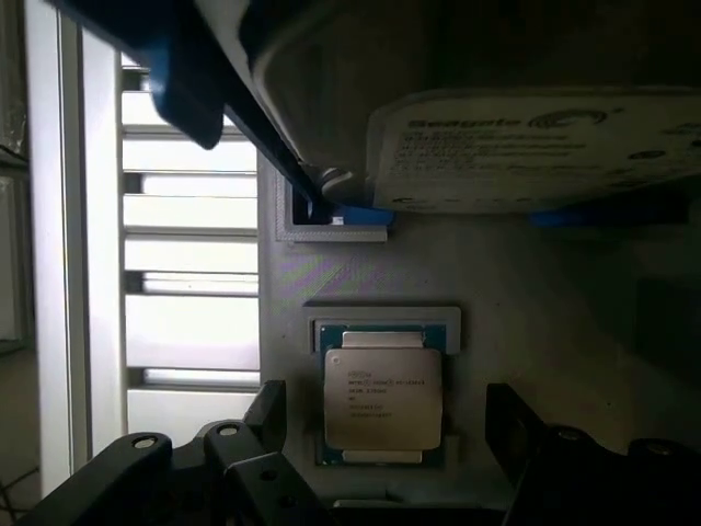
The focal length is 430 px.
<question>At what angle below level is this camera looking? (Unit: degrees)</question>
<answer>85 degrees</answer>
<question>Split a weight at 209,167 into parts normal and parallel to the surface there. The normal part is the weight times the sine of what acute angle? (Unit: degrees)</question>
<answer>90 degrees</answer>
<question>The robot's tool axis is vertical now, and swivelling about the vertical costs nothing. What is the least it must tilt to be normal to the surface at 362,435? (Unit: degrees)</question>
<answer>2 degrees</answer>
